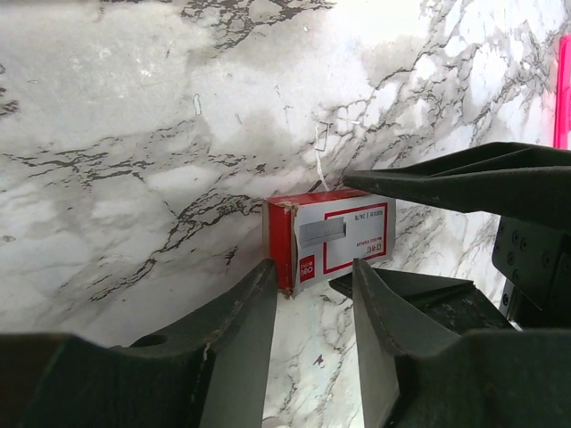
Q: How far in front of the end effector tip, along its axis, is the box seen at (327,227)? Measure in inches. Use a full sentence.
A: Along where the gripper points, the separation between its tips and the box seen at (327,227) is 0.8 in.
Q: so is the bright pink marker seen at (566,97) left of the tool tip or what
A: no
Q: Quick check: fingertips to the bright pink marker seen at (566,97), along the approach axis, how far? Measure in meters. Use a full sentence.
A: The along-axis distance from the fingertips to the bright pink marker seen at (566,97) works out to 0.291 m.
